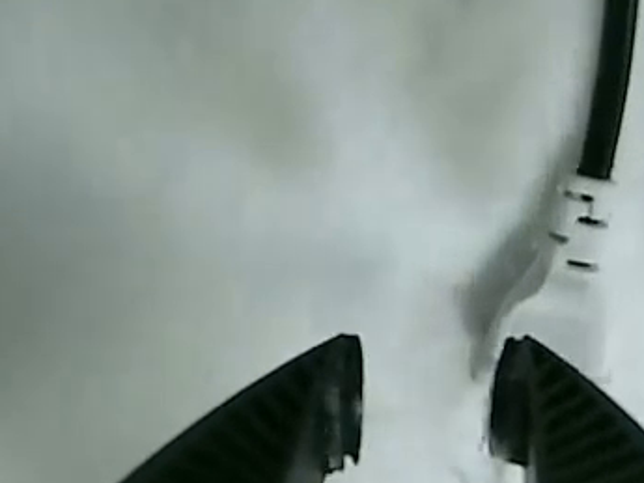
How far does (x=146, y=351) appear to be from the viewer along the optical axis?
0.162m

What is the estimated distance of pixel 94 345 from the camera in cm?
16.2

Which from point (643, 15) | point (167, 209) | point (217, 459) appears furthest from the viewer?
point (167, 209)

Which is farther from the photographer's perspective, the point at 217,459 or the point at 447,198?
the point at 447,198

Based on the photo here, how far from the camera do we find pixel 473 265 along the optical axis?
0.146 m

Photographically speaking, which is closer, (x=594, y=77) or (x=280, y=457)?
(x=280, y=457)

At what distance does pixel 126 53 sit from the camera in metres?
0.135

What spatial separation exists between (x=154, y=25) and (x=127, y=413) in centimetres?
7.7

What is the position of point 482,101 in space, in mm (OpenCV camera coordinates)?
(25, -22, 133)

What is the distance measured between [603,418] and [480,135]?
5.0cm

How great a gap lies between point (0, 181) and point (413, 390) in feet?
0.268

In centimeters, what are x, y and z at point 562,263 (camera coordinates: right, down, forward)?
(4.2, 0.4, 14.4)

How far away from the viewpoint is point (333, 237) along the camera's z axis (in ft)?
0.481

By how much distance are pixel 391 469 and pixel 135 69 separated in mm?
91

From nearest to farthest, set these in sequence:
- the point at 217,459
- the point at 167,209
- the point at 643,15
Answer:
the point at 217,459 → the point at 643,15 → the point at 167,209

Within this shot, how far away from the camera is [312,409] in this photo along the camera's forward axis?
0.381ft

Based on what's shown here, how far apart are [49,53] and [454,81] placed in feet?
0.208

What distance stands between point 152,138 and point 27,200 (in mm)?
26

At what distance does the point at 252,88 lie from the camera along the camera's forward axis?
13.6 cm

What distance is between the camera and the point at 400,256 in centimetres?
14.7

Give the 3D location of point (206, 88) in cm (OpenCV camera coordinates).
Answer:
(-1.8, -2.4, 13.7)

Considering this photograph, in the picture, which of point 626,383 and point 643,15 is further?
point 626,383

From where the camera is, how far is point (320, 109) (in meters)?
0.136
